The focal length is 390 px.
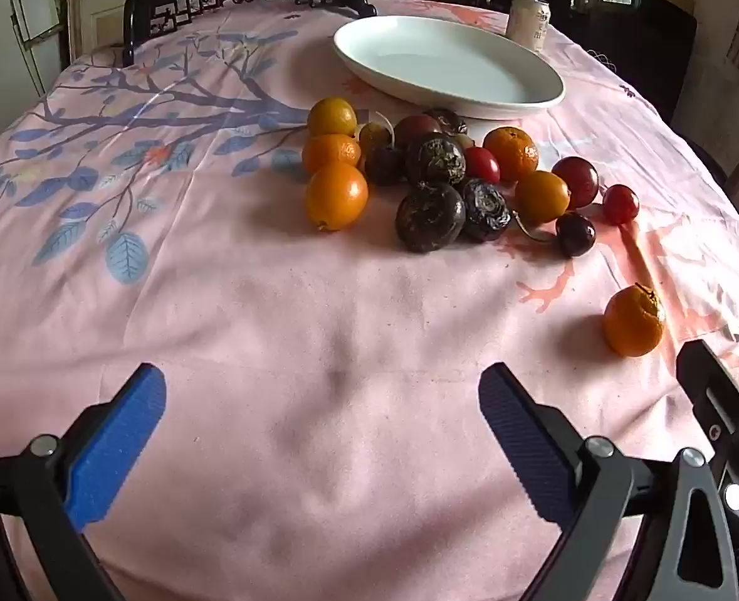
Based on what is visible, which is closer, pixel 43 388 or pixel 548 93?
pixel 43 388

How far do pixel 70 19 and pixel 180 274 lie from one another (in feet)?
5.039

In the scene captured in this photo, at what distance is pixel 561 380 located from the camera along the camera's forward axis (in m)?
0.182

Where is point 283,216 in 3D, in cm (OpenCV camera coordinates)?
(-5.3, -5.1, 22.7)

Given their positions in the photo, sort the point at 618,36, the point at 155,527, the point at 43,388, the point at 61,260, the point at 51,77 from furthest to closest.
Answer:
the point at 618,36 → the point at 51,77 → the point at 61,260 → the point at 43,388 → the point at 155,527

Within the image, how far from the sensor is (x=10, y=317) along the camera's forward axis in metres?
0.159

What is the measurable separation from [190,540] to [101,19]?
1579mm

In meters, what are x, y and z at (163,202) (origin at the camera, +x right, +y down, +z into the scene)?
(-0.136, -0.063, 0.225)

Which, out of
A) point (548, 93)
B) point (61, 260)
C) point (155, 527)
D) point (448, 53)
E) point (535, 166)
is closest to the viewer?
point (155, 527)

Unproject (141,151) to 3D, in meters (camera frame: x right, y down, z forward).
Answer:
(-0.186, -0.119, 0.258)

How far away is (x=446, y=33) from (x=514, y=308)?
409 millimetres

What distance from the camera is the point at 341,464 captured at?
15.0 centimetres

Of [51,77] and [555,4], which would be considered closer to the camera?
[51,77]

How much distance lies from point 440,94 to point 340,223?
153 millimetres

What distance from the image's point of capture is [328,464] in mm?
149

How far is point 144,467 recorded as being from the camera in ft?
0.442

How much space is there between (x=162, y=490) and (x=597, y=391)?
8.43 inches

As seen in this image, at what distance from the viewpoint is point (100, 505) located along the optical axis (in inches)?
2.42

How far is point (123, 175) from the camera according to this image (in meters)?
0.239

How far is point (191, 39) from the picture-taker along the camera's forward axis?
40.3 cm

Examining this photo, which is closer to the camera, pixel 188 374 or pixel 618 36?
pixel 188 374

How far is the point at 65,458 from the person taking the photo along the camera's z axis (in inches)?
2.27

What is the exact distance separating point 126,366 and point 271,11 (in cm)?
61.2
